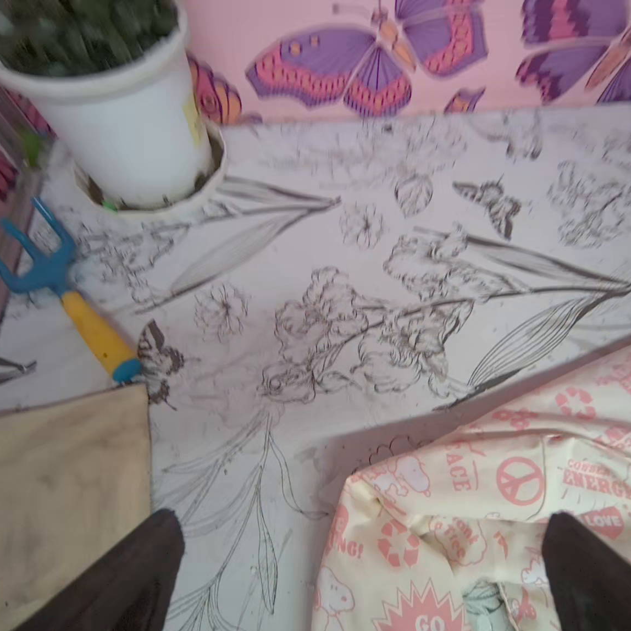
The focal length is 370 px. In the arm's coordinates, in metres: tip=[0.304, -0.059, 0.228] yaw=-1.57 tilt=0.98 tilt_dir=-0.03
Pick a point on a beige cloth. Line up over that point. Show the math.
Beige cloth: pixel (42, 485)
Going straight down, the gripper lands at: (351, 540)
Error right in the image ~ -0.238 m
Error up in the image ~ 0.034 m
Image right, in the arm's axes = (cos(yaw), sin(yaw)) = (cos(-1.57), sin(-1.57)) = (0.001, -1.000)
Image up, in the arm's axes = (-sin(yaw), cos(yaw)) = (1.000, 0.001)
Move = error right * image right + error up * image up = -0.238 * (0.001, -1.000) + 0.034 * (1.000, 0.001) = (0.034, 0.238) m
Target = tip + move = (0.304, -0.059) + (0.034, 0.238) = (0.338, 0.179) m
Length of the move = sqrt(0.034**2 + 0.238**2) = 0.240 m
Lined up before the move (within 0.02 m)? 0.240 >= 0.02, so no
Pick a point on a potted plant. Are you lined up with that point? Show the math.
Potted plant: pixel (111, 114)
Going straight down, the gripper lands at: (351, 540)
Error right in the image ~ -0.211 m
Error up in the image ~ 0.295 m
Image right, in the arm's axes = (cos(yaw), sin(yaw)) = (cos(-1.57), sin(-1.57)) = (0.001, -1.000)
Image up, in the arm's axes = (-sin(yaw), cos(yaw)) = (1.000, 0.001)
Move = error right * image right + error up * image up = -0.211 * (0.001, -1.000) + 0.295 * (1.000, 0.001) = (0.295, 0.211) m
Target = tip + move = (0.304, -0.059) + (0.295, 0.211) = (0.599, 0.152) m
Length of the move = sqrt(0.295**2 + 0.211**2) = 0.363 m
Lined up (within 0.02 m)? 0.363 >= 0.02, so no
